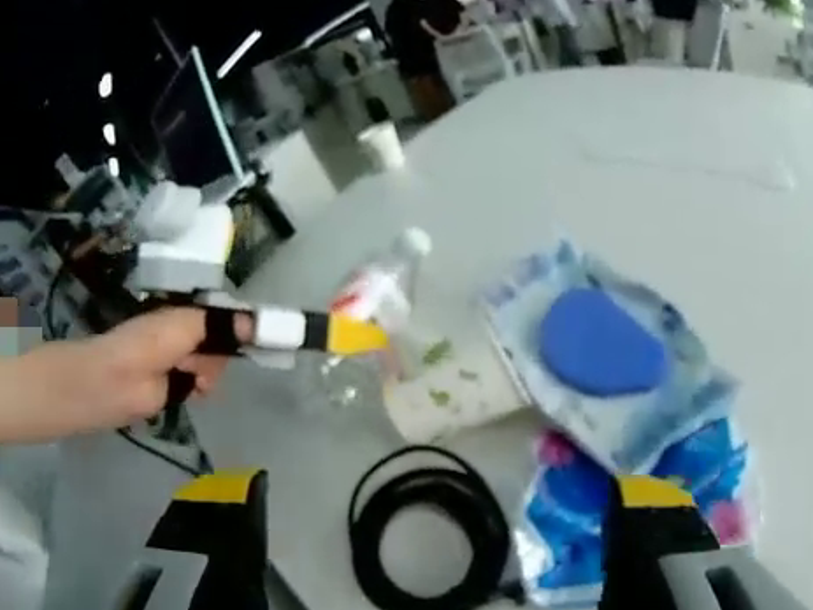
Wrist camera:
If this photo were printed on thin paper and held up to a light, would the paper cup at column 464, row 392 look to the right or left of the white strip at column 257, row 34 when seen from the front? Return JSON. -> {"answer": "right"}
Between the white strip and the image centre, which has the larger pixel x-coordinate, the object or the centre? Return JSON. -> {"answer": "the centre"}
When rendering a z-buffer whose values increase with distance from the camera, which has the smaller value, the white strip or the bottle at column 378, row 292? Return JSON. -> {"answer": "the bottle"}
With one ping from a sonar on the camera, would it pick up the echo off the bottle at column 378, row 292 after the one off the white strip? Return JSON. -> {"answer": "no"}
Suppose the image is rotated 180 degrees. Which of the paper cup or the white strip would end up nearer the bottom edge? Return JSON. -> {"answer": "the white strip"}
